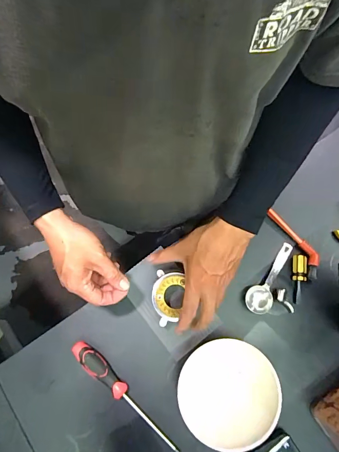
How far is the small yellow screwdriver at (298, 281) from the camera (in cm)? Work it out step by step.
Edge pixels: (298, 253), (297, 304)
Actual span across the view ≈ 8.5 cm
Apparent span = sqrt((298 - 297)^2 + (304 - 253)^2) = 51 px
Focal length ≈ 310 px
Depth = focal length * actual span / apparent span = 310 * 8.5 / 51 = 51.7 cm
